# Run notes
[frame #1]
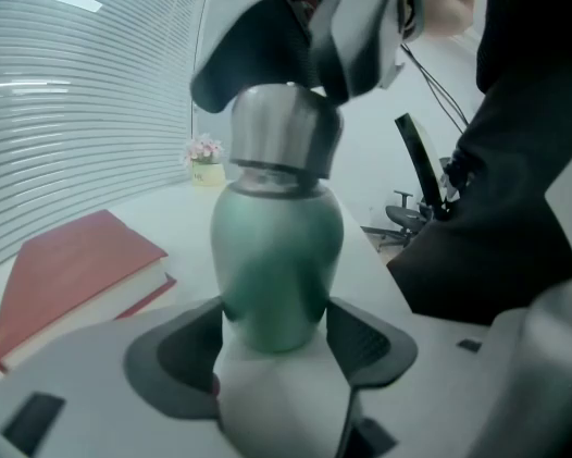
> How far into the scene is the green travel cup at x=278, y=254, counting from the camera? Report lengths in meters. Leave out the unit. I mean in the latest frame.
0.064
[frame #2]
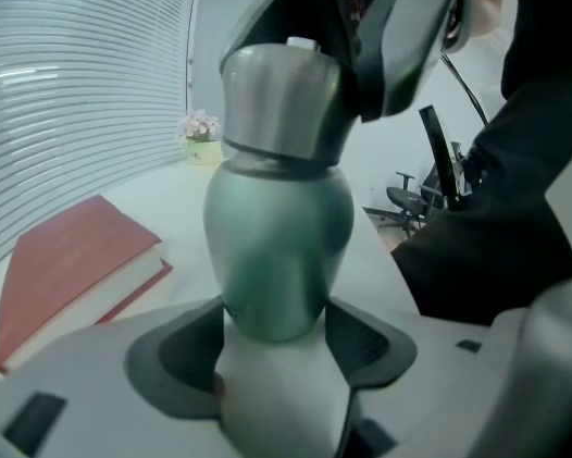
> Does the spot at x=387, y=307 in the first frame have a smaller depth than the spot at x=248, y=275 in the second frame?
No.
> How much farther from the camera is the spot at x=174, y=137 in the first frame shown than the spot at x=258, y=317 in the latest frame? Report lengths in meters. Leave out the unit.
0.437
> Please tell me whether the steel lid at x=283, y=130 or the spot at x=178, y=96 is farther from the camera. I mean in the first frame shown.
spot at x=178, y=96
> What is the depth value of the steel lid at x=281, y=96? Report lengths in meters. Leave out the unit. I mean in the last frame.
0.039
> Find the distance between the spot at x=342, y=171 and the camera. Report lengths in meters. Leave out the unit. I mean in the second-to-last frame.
1.820
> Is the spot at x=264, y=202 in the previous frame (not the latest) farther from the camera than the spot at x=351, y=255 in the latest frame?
No.
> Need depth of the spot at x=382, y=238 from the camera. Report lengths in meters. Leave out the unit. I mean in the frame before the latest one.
2.066
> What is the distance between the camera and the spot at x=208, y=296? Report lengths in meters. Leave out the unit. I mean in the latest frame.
0.124
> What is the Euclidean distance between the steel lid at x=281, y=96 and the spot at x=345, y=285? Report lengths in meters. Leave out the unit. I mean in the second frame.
0.149
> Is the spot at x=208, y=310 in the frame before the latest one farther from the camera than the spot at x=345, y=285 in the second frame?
No.
